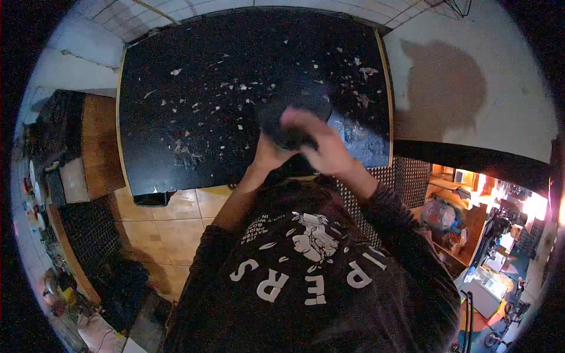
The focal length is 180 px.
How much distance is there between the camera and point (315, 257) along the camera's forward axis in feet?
0.726

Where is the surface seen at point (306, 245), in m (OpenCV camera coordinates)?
(0.028, 0.092, 0.243)

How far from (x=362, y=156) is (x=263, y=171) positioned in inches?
12.31

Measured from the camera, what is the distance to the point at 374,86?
0.477 m

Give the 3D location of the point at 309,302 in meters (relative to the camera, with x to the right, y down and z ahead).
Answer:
(0.024, 0.128, 0.158)

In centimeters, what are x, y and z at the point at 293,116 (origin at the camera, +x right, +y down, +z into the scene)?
(1.1, -11.4, 30.8)

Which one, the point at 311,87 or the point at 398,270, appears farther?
the point at 311,87

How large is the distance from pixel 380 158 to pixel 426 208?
6.135ft

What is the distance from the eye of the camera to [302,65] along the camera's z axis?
433mm

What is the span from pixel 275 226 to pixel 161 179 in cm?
40.7

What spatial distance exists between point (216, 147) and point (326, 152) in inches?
11.87

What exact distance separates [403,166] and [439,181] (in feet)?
2.714

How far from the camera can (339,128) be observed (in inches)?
19.44

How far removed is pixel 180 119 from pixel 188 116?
0.093 feet

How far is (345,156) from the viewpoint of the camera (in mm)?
319

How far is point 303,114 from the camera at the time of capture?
1.023ft

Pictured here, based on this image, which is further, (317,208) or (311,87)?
(311,87)

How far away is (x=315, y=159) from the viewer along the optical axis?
12.06 inches

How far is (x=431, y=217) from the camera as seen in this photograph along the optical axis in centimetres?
170.9

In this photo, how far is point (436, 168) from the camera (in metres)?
1.686
